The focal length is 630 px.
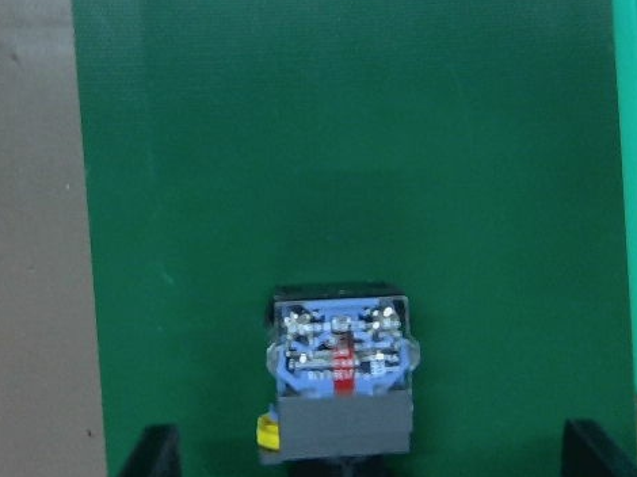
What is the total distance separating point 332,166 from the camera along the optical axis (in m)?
0.170

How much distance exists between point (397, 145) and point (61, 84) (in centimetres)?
13.9

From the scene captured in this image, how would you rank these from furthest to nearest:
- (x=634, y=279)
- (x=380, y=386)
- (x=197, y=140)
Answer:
(x=634, y=279), (x=197, y=140), (x=380, y=386)

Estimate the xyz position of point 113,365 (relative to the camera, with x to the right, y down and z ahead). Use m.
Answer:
(-0.055, 0.034, 0.171)

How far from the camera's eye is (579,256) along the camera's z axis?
0.573 ft

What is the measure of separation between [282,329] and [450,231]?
5.6 centimetres

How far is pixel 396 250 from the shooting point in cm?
17.2

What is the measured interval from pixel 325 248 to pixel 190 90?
56 mm

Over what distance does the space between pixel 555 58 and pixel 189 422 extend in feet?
0.464

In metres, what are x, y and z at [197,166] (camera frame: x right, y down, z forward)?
(-0.033, -0.020, 0.168)

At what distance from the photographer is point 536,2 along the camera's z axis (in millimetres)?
169

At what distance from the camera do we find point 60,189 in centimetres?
23.8

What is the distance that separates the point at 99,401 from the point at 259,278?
112 millimetres

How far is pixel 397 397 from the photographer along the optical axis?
0.483 ft

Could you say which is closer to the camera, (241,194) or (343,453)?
(343,453)

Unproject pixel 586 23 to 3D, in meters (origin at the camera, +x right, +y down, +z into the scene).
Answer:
(0.074, -0.060, 0.170)

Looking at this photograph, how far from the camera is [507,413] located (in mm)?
177

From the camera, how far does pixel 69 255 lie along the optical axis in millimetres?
240

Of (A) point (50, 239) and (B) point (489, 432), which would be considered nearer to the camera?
(B) point (489, 432)

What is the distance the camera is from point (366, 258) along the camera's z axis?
0.172 m

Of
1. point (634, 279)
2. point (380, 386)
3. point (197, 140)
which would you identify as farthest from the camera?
point (634, 279)

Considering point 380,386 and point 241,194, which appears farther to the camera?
point 241,194

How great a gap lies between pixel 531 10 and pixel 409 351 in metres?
0.099
